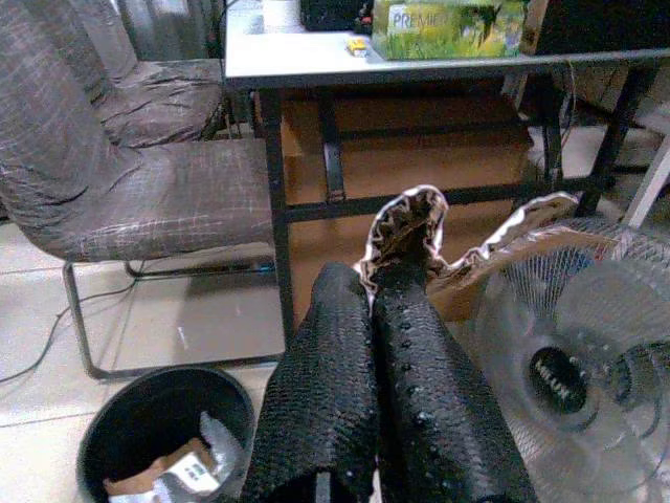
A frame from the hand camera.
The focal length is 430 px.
am i right that the point at (605, 158) is further from camera than the point at (120, 105)
Return JSON. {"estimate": false}
I need to know which of the point at (247, 151) and the point at (514, 281) is farther from the camera. Return JSON. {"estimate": "point at (247, 151)"}
Work out how far the point at (498, 167) is from the camera's viewpoint. (in centimetres) Return JSON. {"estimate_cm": 86.1}
Does the point at (401, 351) or the point at (270, 71) sit farther from the camera? Return JSON. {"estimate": "point at (270, 71)"}
Measure the point at (514, 281) to the point at (498, 167), straight line. (in centimetres) Return JSON. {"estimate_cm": 24.6}
Give an estimate of the distance between the point at (120, 105) and the point at (247, 151). (in centimetres) Return JSON. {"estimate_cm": 57.0}
